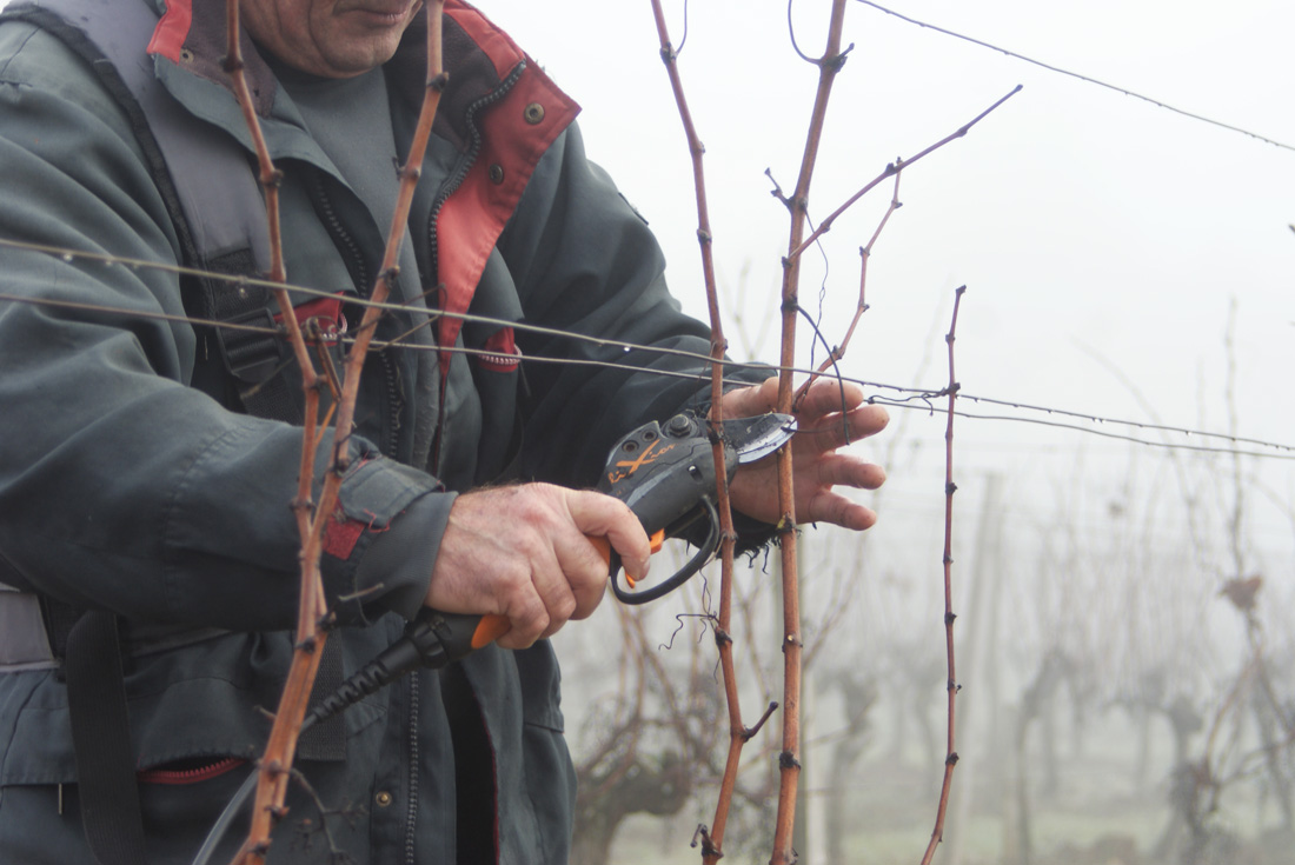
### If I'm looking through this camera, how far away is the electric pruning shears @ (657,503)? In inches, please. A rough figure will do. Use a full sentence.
The range from the camera to the electric pruning shears @ (657,503) is 38 inches.

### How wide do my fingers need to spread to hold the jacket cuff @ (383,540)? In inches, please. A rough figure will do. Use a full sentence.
To fit around the jacket cuff @ (383,540), the fingers should spread 2 inches.

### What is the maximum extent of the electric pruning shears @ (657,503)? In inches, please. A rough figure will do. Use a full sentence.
End to end, the electric pruning shears @ (657,503) spans about 11 inches.

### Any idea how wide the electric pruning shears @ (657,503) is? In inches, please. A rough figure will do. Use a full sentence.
The real-world width of the electric pruning shears @ (657,503) is close to 4 inches.

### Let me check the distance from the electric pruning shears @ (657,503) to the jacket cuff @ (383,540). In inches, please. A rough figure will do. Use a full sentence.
Going straight from the electric pruning shears @ (657,503) to the jacket cuff @ (383,540) covers 10 inches.

